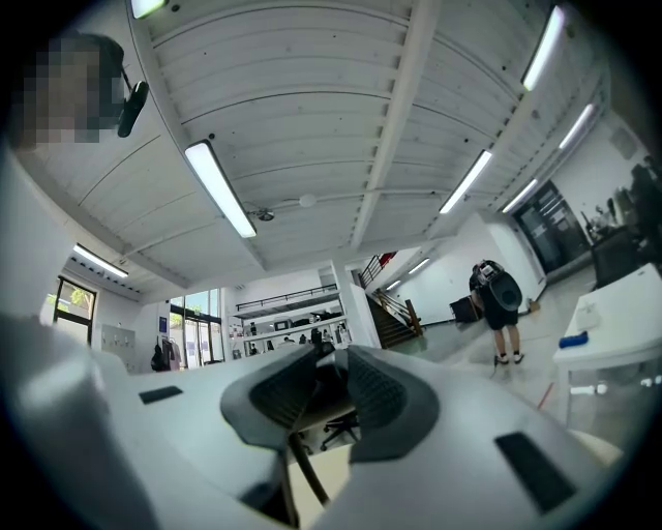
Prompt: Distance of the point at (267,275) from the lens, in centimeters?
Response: Roughly 303.1 cm from the viewpoint.

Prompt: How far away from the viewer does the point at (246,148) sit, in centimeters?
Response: Its depth is about 111.7 cm.

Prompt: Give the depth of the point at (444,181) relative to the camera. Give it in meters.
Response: About 2.071 m.

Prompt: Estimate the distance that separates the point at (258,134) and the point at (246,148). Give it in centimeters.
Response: My estimate is 17.7 cm.

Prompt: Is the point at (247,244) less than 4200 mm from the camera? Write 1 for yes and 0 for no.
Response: 1

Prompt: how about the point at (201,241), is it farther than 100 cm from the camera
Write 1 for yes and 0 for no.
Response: 1

